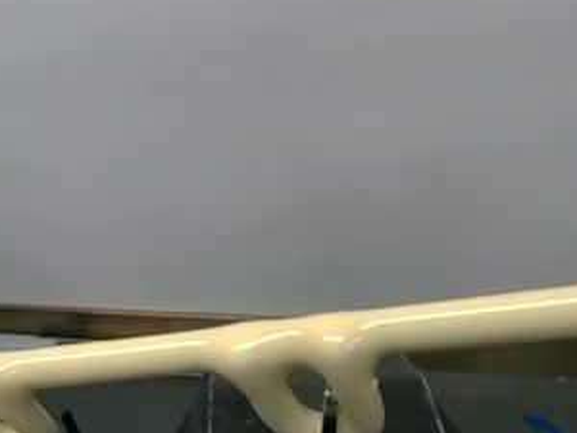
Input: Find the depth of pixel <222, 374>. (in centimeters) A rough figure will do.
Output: 7cm.
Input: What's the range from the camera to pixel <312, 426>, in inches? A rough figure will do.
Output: 3in.
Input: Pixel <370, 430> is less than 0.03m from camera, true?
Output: Nope.
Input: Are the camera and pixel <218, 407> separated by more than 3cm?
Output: Yep.
